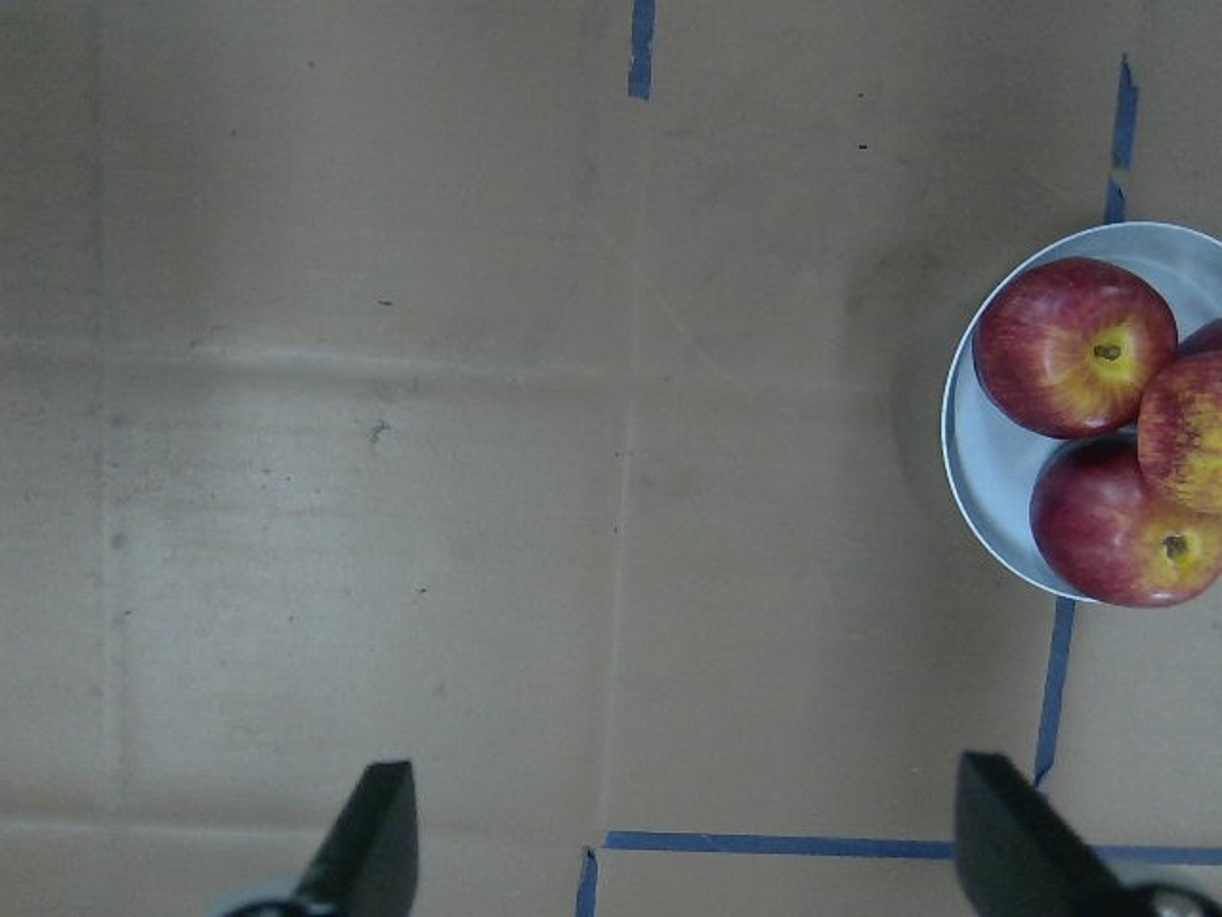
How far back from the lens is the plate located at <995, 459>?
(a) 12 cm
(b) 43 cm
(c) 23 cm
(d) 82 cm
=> (b) 43 cm
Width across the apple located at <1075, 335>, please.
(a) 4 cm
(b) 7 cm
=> (b) 7 cm
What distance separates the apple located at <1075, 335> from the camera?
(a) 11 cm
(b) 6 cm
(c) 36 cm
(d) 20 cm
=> (c) 36 cm
